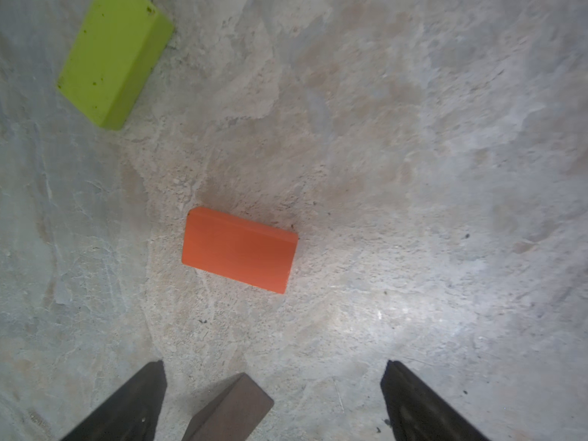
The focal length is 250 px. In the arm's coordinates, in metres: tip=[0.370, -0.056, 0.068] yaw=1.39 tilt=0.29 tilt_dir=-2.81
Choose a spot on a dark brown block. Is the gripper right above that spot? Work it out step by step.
Dark brown block: pixel (230, 409)
Where the gripper would land: (287, 295)
Error right in the image ≈ -0.036 m
Error up in the image ≈ -0.076 m
Image right, in the arm's axes = (cos(yaw), sin(yaw)) = (cos(1.39), sin(1.39)) = (0.180, 0.984)
Image up, in the arm's axes = (-sin(yaw), cos(yaw)) = (-0.984, 0.180)
Move = error right * image right + error up * image up = -0.036 * (0.180, 0.984) + (-0.076) * (-0.984, 0.180) = (0.068, -0.049) m
New position = tip + move = (0.370, -0.056) + (0.068, -0.049) = (0.438, -0.105) m
Length of the move = sqrt(0.068^2 + (-0.049)^2) = 0.084 m
Lined up (within 0.02 m)? 0.084 >= 0.02, so no
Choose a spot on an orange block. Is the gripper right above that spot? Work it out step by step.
Orange block: pixel (240, 249)
Where the gripper would land: (287, 295)
Error right in the image ≈ -0.025 m
Error up in the image ≈ 0.030 m
Image right, in the arm's axes = (cos(yaw), sin(yaw)) = (cos(1.39), sin(1.39)) = (0.180, 0.984)
Image up, in the arm's axes = (-sin(yaw), cos(yaw)) = (-0.984, 0.180)
Move = error right * image right + error up * image up = -0.025 * (0.180, 0.984) + 0.030 * (-0.984, 0.180) = (-0.034, -0.019) m
New position = tip + move = (0.370, -0.056) + (-0.034, -0.019) = (0.336, -0.075) m
Length of the move = sqrt((-0.034)^2 + (-0.019)^2) = 0.039 m
Lined up (within 0.02 m)? 0.039 >= 0.02, so no
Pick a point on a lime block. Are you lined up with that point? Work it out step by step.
Lime block: pixel (114, 55)
Where the gripper would land: (287, 295)
Error right in the image ≈ -0.083 m
Error up in the image ≈ 0.119 m
Image right, in the arm's axes = (cos(yaw), sin(yaw)) = (cos(1.39), sin(1.39)) = (0.180, 0.984)
Image up, in the arm's axes = (-sin(yaw), cos(yaw)) = (-0.984, 0.180)
Move = error right * image right + error up * image up = -0.083 * (0.180, 0.984) + 0.119 * (-0.984, 0.180) = (-0.132, -0.060) m
New position = tip + move = (0.370, -0.056) + (-0.132, -0.060) = (0.238, -0.116) m
Length of the move = sqrt((-0.132)^2 + (-0.060)^2) = 0.145 m
Lined up (within 0.02 m)? 0.145 >= 0.02, so no
